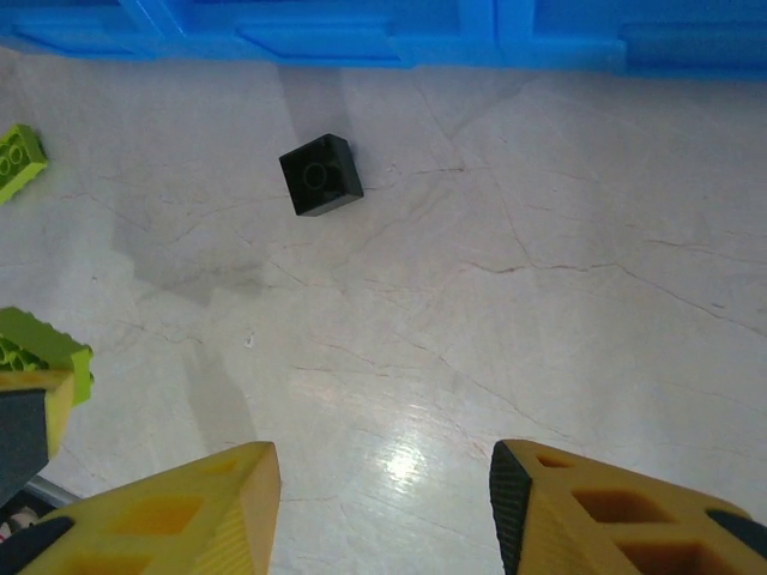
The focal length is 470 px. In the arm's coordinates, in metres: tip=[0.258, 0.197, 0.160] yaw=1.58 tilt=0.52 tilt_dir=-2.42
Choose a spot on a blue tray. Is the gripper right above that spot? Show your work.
Blue tray: pixel (704, 38)
Spot straight below the gripper: (491, 339)
Offset right in the image ≈ 0.073 m
Offset up in the image ≈ 0.108 m
Image right, in the arm's axes = (cos(yaw), sin(yaw)) = (cos(1.58), sin(1.58)) = (-0.009, 1.000)
Image up, in the arm's axes = (-sin(yaw), cos(yaw)) = (-1.000, -0.009)
Move = offset right * image right + offset up * image up = 0.073 * (-0.009, 1.000) + 0.108 * (-1.000, -0.009) = (-0.109, 0.072) m
New position = tip + move = (0.258, 0.197) + (-0.109, 0.072) = (0.149, 0.269) m
Distance to move = sqrt((-0.109)^2 + 0.072^2) = 0.131 m
Lined up (within 0.02 m)? 0.131 >= 0.02, so no
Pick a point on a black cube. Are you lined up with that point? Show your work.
Black cube: pixel (320, 173)
Spot straight below the gripper: (491, 339)
Offset right in the image ≈ -0.080 m
Offset up in the image ≈ 0.083 m
Image right, in the arm's axes = (cos(yaw), sin(yaw)) = (cos(1.58), sin(1.58)) = (-0.009, 1.000)
Image up, in the arm's axes = (-sin(yaw), cos(yaw)) = (-1.000, -0.009)
Move = offset right * image right + offset up * image up = -0.080 * (-0.009, 1.000) + 0.083 * (-1.000, -0.009) = (-0.082, -0.081) m
New position = tip + move = (0.258, 0.197) + (-0.082, -0.081) = (0.176, 0.116) m
Distance to move = sqrt((-0.082)^2 + (-0.081)^2) = 0.115 m
Lined up (within 0.02 m)? 0.115 >= 0.02, so no
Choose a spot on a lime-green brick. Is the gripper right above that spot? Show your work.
Lime-green brick: pixel (22, 158)
Spot straight below the gripper: (491, 339)
Offset right in the image ≈ -0.322 m
Offset up in the image ≈ 0.114 m
Image right, in the arm's axes = (cos(yaw), sin(yaw)) = (cos(1.58), sin(1.58)) = (-0.009, 1.000)
Image up, in the arm's axes = (-sin(yaw), cos(yaw)) = (-1.000, -0.009)
Move = offset right * image right + offset up * image up = -0.322 * (-0.009, 1.000) + 0.114 * (-1.000, -0.009) = (-0.111, -0.323) m
New position = tip + move = (0.258, 0.197) + (-0.111, -0.323) = (0.147, -0.126) m
Distance to move = sqrt((-0.111)^2 + (-0.323)^2) = 0.342 m
Lined up (within 0.02 m)? 0.342 >= 0.02, so no
